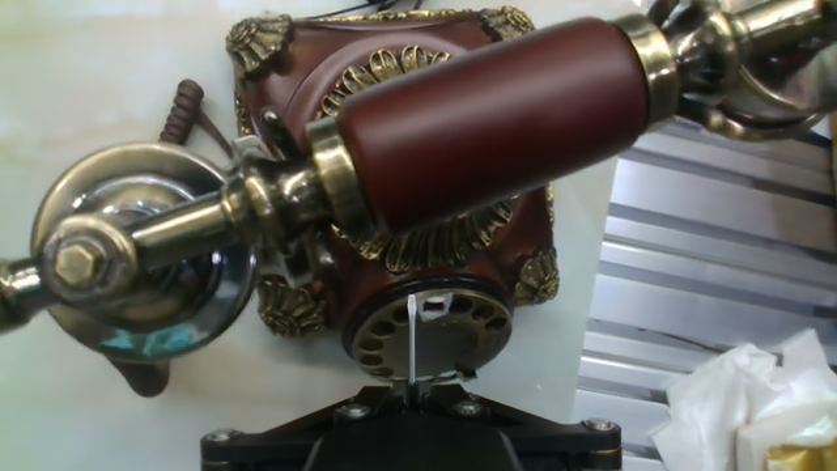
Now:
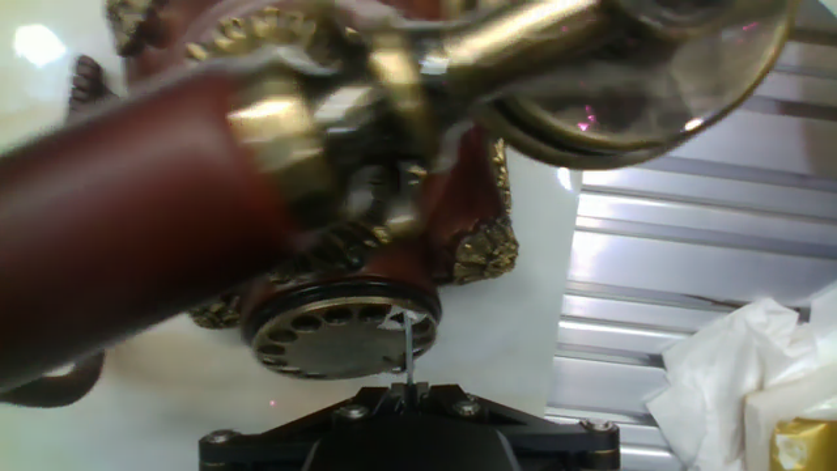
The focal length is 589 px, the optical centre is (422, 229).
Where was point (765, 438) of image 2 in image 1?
[758, 464]
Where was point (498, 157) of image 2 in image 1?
[550, 197]
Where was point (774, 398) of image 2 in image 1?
[762, 429]
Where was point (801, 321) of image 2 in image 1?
[777, 364]
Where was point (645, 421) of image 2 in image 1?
[650, 455]
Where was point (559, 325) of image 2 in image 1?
[581, 358]
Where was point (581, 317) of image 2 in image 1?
[599, 352]
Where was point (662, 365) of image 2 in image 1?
[665, 401]
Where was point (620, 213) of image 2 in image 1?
[633, 261]
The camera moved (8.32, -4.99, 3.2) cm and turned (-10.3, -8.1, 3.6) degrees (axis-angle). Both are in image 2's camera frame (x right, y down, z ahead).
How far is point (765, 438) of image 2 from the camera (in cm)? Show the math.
Same point in image 1: (758, 464)
Lens distortion: small
Corrected for the turn = (758, 464) rotated by (10.3, 8.1, -3.6) degrees = (869, 340)
Parallax in x = 869 - 765 = 104 px
Pixels from centre = 869 - 422 = 447 px
Depth = (focal length * move right - pixels from centre * move ahead) / parallax = (589 * 8.32 - 447 * 3.2) / 104 = (4900.48 - 1430.4) / 104 = 3470.08 / 104 = 33.4 cm
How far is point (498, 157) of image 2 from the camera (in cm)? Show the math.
Same point in image 1: (550, 197)
Lens distortion: small
Corrected for the turn = (550, 197) rotated by (10.3, 8.1, -3.6) degrees = (640, 73)
Parallax in x = 640 - 498 = 142 px
Pixels from centre = 640 - 422 = 218 px
Depth = (focal length * move right - pixels from centre * move ahead) / parallax = (589 * 8.32 - 218 * 3.2) / 142 = (4900.48 - 697.6) / 142 = 4202.88 / 142 = 29.6 cm
